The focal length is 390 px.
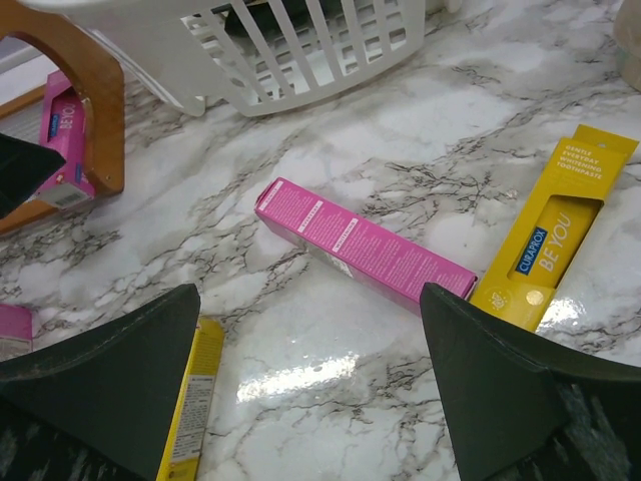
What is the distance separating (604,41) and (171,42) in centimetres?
32.2

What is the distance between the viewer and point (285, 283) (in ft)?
0.999

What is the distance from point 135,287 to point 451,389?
1.011ft

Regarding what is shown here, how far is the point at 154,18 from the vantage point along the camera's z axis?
24.5cm

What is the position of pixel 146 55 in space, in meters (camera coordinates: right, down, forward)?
(-0.133, -0.141, 0.294)

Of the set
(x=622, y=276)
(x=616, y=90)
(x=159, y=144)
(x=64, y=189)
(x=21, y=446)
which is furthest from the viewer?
(x=159, y=144)

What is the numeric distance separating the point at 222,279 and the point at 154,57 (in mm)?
178

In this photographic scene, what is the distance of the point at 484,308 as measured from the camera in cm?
22.3

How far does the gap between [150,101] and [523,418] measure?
46.3cm

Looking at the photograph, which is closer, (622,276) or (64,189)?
(622,276)

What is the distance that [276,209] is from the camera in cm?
28.5

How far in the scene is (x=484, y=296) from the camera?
0.741 ft

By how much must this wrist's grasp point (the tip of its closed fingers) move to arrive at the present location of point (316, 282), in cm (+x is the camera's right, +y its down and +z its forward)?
(0.1, 1.0, 14.8)

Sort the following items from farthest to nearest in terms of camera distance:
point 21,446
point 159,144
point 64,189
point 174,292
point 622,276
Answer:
1. point 159,144
2. point 64,189
3. point 622,276
4. point 174,292
5. point 21,446

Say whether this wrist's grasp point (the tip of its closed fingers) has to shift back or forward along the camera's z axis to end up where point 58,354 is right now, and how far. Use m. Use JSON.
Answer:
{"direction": "back", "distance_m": 0.065}

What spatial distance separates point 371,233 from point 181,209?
0.636 ft

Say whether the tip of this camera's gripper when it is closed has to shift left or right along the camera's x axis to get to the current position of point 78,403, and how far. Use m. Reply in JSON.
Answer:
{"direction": "left", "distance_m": 0.043}

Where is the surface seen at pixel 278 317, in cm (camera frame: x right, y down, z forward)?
(-3.3, 5.6, 29.6)

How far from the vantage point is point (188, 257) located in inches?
13.41

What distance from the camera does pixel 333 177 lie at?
32.5 cm

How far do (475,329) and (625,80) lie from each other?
0.957 ft

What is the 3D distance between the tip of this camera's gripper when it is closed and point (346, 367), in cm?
13.8

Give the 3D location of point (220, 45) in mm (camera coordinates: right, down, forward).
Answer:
(-74, -142, 281)

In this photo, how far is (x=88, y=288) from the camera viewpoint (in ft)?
1.188

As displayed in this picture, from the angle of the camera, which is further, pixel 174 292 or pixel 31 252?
pixel 31 252

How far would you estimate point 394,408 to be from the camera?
251mm

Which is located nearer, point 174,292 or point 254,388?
point 174,292
